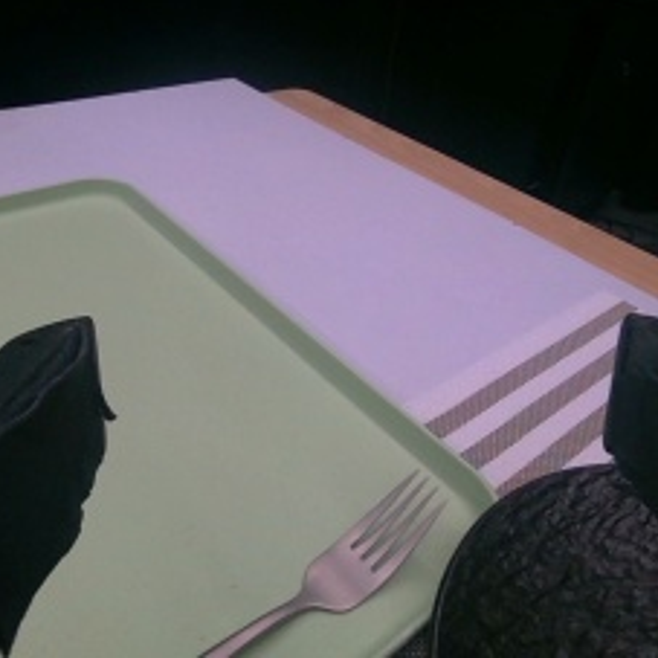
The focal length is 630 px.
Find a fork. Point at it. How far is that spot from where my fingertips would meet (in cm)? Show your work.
Where the fingertips would meet: pixel (350, 346), depth ≈ 11.2 cm
Fork: pixel (357, 563), depth ≈ 24.2 cm
Ahead = object depth − fingertip depth = 24.2 − 11.2 = 13.0 cm
Right of the fingertips ≈ 1.3 cm
Down from the fingertips ≈ 9.1 cm
Straight-line distance = √(ahead² + right² + down²) = √(13.0² + 1.3² + 9.1²) = 15.9 cm
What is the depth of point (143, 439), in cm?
28.4
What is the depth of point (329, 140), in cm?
60.4
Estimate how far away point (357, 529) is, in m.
0.26
